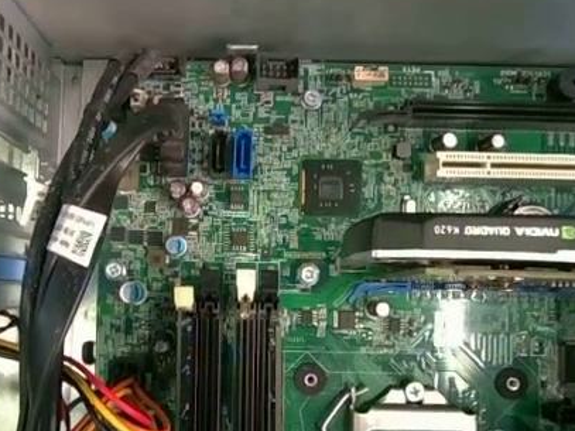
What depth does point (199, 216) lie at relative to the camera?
0.682 ft

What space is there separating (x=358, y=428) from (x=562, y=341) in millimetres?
83

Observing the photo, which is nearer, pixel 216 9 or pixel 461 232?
pixel 461 232

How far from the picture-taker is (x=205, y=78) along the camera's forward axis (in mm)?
214

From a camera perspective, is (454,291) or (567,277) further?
(454,291)

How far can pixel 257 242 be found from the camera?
0.209 m

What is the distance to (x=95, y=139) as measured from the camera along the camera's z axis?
0.154 meters

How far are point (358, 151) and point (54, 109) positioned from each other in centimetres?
11.7

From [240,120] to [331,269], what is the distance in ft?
0.213

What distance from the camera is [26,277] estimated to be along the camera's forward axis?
0.454ft

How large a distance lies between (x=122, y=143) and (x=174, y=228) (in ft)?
0.210

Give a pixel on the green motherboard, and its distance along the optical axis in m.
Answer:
(344, 182), 0.214 m

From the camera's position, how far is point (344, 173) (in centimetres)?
21.4

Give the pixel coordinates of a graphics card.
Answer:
(513,245)

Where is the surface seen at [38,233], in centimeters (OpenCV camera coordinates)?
(-6.5, 0.5, 14.1)

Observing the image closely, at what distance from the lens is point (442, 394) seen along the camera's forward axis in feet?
0.683

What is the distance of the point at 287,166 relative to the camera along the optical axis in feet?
0.700

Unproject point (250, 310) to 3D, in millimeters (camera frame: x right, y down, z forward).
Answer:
(-13, 32, 190)

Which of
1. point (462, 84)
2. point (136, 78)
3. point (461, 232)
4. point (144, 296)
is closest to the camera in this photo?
point (461, 232)
